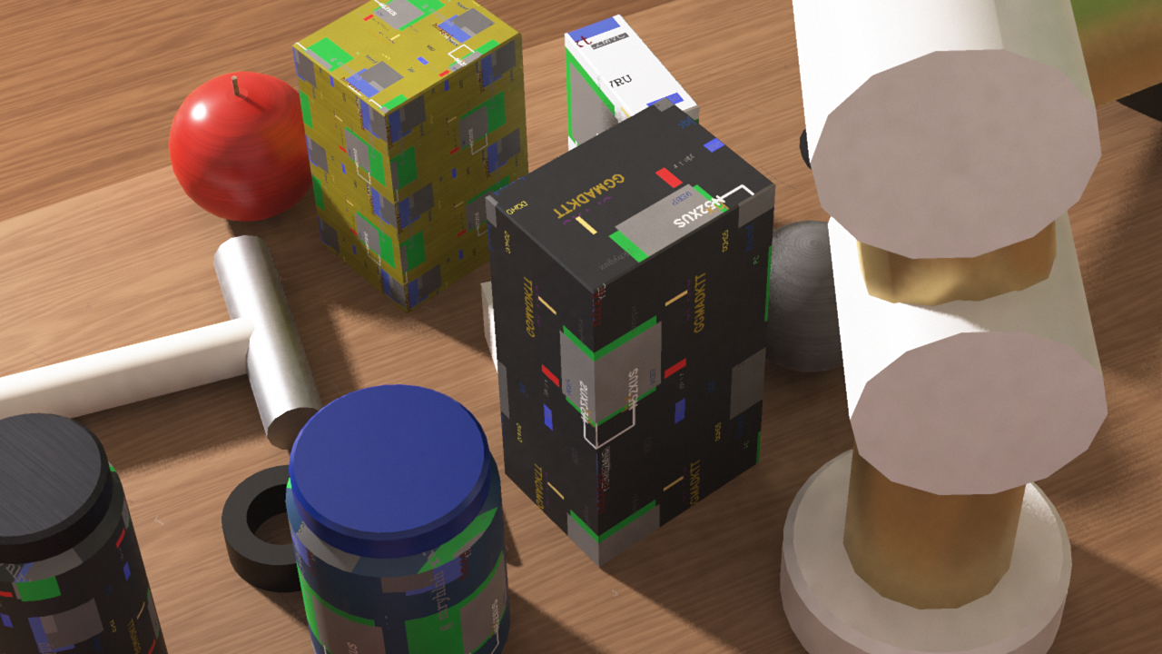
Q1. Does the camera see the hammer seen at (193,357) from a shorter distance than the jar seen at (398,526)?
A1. Nope

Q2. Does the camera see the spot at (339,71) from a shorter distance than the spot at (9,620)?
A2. Nope

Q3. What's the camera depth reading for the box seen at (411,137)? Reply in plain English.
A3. The box seen at (411,137) sits about 96.4 centimetres away.

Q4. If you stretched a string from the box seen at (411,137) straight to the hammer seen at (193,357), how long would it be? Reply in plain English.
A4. Approximately 13.8 centimetres.

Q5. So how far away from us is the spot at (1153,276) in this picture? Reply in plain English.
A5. Depth: 104.1 centimetres.

